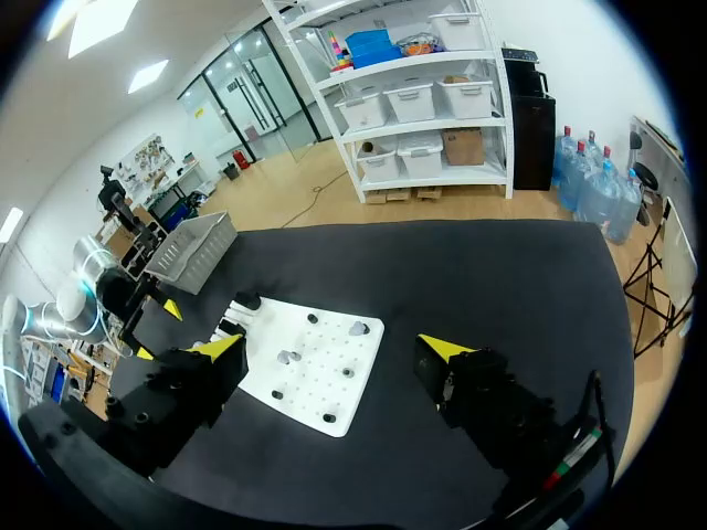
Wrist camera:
<question>Is the spot at pixel (264,197) further away from the camera than the spot at pixel (281,356)? Answer in JSON.</question>
<answer>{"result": true}</answer>
<question>Which is closer: the spot at pixel (262,347), the spot at pixel (152,178)? Answer in JSON.</question>
<answer>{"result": "spot at pixel (262,347)"}</answer>
<question>How far away does the spot at pixel (312,189) sit from the point where this was shot (mm)? Answer in JSON.</question>
<answer>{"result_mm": 2324}</answer>
<question>Find out if the spot at pixel (164,310) is farther than 200 mm from the camera
Answer in JSON.</question>
<answer>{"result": true}</answer>
<question>Judging from the image, how far is the spot at pixel (312,189) from the spot at pixel (164,310) (mm)? Answer in JSON.</question>
<answer>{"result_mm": 2006}</answer>
<question>how far away is the spot at pixel (208,432) from the camera in this shot
Answer in mm. Answer in JSON.</question>
<answer>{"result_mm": 251}</answer>
